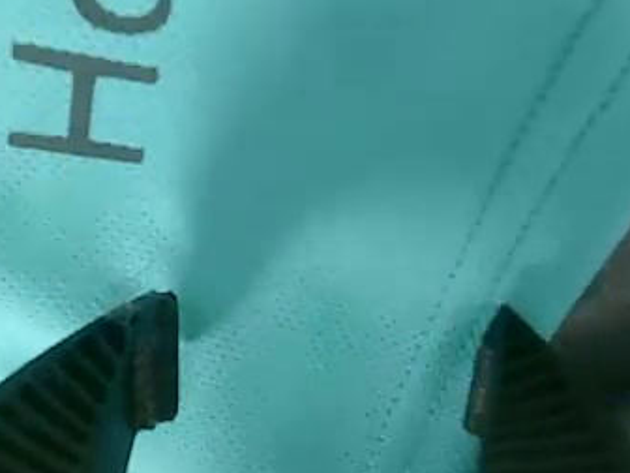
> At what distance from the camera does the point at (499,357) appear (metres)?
0.112 metres
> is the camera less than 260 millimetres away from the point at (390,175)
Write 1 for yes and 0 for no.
1
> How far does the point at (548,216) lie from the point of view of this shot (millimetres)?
116 millimetres
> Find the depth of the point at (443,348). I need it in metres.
0.128 metres
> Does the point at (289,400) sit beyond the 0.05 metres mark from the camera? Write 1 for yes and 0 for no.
1
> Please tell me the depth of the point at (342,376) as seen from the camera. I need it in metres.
0.132 metres
